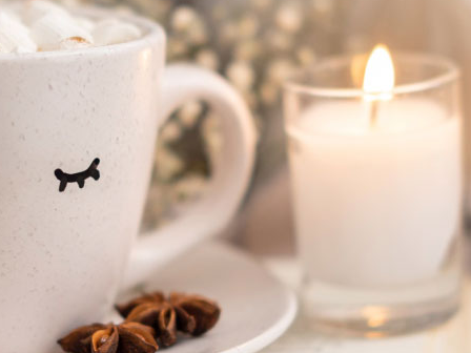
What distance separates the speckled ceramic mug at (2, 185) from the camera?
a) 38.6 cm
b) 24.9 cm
a
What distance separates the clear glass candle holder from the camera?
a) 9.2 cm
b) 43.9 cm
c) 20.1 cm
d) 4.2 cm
b
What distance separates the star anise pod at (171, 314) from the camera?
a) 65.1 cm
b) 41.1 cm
b
